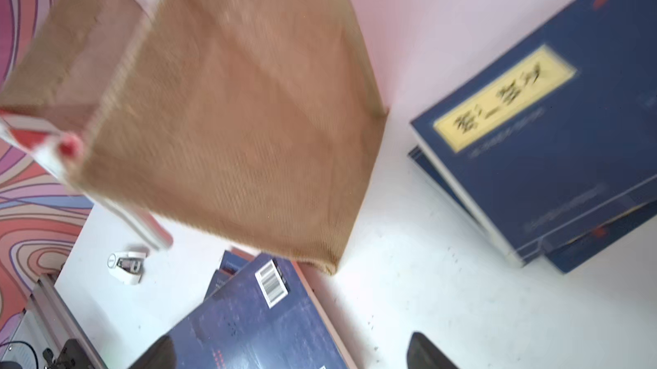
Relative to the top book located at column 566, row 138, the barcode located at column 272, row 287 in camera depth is farther.
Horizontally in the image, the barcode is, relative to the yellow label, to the left.
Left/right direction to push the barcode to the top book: right.
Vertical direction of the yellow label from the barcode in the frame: up
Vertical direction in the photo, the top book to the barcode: down.
